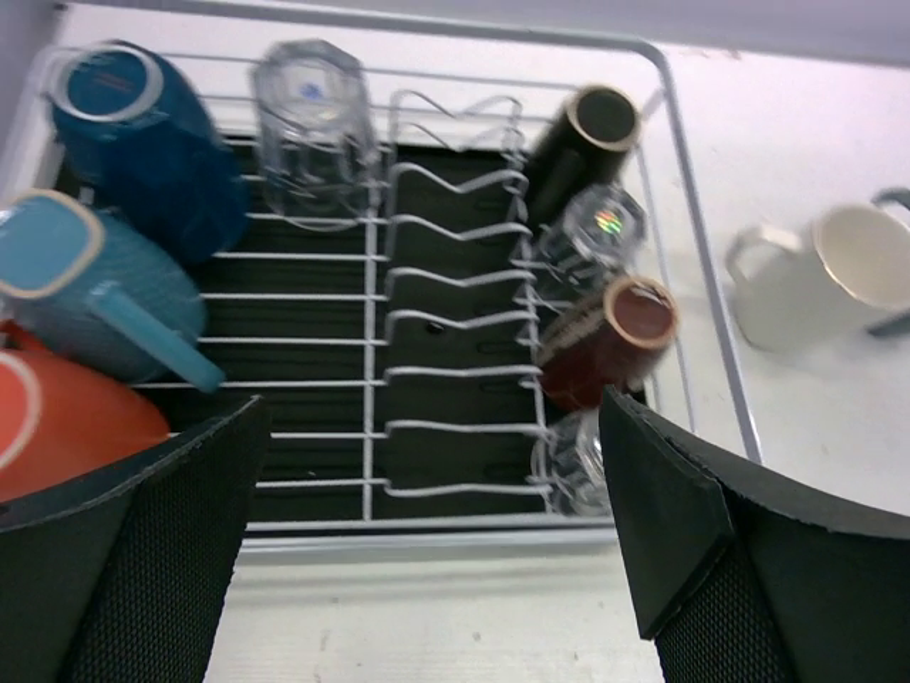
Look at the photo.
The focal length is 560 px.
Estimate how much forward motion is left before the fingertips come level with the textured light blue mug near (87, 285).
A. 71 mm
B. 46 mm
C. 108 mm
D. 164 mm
C. 108 mm
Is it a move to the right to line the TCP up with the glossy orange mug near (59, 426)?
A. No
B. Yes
A. No
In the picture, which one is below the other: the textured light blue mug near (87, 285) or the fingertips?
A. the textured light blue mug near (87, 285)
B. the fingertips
B. the fingertips
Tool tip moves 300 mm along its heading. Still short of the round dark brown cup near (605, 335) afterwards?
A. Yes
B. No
B. No
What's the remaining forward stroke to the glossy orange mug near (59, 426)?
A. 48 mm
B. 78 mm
A. 48 mm
